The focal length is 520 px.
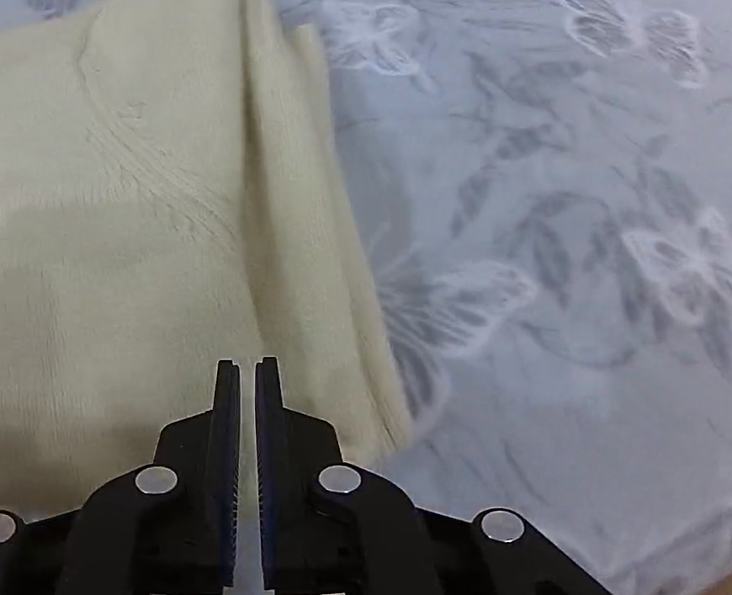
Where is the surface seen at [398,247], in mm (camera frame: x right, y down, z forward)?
(15, -22, 233)

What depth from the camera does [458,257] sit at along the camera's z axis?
230 millimetres

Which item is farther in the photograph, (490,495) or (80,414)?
(490,495)

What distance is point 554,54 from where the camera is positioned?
0.272 metres

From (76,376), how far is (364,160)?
165mm

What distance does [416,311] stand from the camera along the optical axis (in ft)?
0.731

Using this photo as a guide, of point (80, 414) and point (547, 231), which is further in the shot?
point (547, 231)

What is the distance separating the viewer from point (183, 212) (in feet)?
0.543

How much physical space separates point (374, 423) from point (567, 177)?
0.501 ft

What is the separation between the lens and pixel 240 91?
0.190 metres

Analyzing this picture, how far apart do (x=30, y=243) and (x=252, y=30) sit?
0.131 metres

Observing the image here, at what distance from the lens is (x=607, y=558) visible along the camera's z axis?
0.609ft

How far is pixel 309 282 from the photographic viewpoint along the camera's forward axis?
0.587 ft

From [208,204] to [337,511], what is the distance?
0.121 m

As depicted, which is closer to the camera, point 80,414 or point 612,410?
point 80,414

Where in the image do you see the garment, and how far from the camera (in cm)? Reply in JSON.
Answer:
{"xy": [78, 231], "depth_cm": 16.0}

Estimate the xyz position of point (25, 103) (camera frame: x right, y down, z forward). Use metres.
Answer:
(-0.148, -0.086, 0.185)

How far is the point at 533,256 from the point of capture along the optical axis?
0.230m
